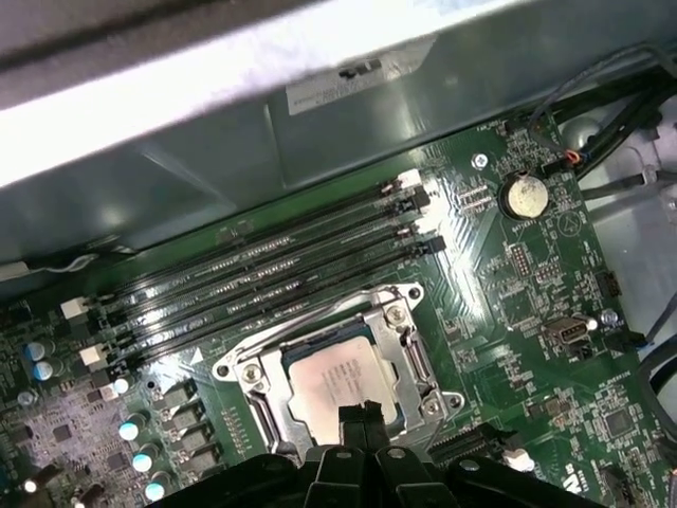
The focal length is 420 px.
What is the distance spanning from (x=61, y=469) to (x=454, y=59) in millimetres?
221

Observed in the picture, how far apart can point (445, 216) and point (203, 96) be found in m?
0.17

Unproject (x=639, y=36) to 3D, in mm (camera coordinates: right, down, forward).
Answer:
(109, -80, 149)

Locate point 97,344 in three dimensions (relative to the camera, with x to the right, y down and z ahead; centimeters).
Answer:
(-9.6, 3.5, 16.7)

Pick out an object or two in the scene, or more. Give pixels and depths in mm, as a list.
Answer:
- cpu (334, 370): 186 mm
- coin battery (522, 194): 195 mm
- metal-framed socket (245, 373): 185 mm

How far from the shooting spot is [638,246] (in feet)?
0.73

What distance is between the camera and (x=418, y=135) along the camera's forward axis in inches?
6.88

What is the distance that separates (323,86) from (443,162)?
12.9cm

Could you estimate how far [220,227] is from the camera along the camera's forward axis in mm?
187

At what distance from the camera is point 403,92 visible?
0.340 ft

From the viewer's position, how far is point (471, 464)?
0.10 metres

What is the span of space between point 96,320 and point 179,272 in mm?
38

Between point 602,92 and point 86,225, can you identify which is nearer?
point 86,225

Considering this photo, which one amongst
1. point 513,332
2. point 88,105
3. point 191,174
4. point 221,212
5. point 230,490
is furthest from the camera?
point 513,332

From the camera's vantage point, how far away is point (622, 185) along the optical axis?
0.723ft

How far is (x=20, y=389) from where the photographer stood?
0.18 meters

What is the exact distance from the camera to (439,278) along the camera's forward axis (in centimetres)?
19.8

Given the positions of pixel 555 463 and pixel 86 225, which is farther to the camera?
pixel 555 463
